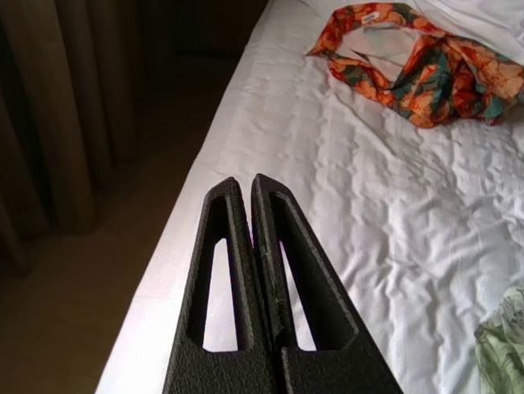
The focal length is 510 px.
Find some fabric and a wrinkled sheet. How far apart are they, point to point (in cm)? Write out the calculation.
Fabric: at (457, 81), depth: about 99.3 cm
Wrinkled sheet: at (457, 208), depth: about 86.7 cm
Offset in the image plane: about 25.8 cm
Depth offset = 99.3 - 86.7 = 12.6 cm
Distance = sqrt(offset in the image plane^2 + depth offset^2) = sqrt(25.8^2 + 12.6^2) = 28.7 cm
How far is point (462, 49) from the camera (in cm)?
102.3
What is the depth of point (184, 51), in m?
2.28
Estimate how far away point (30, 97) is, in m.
1.32
